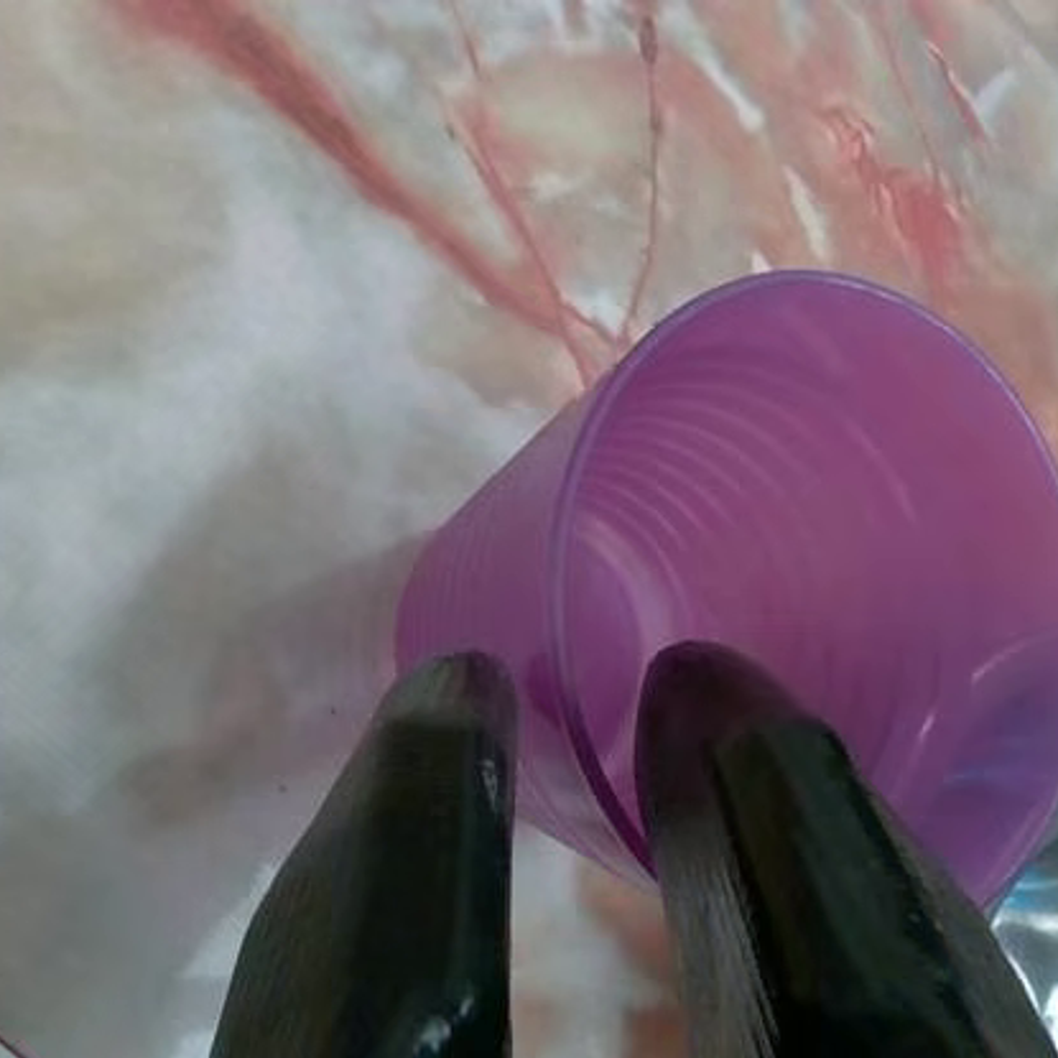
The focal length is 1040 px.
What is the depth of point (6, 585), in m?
0.145
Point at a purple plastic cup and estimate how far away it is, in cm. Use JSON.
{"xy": [804, 483], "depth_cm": 15.6}
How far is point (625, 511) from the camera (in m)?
0.193
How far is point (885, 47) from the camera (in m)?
0.290
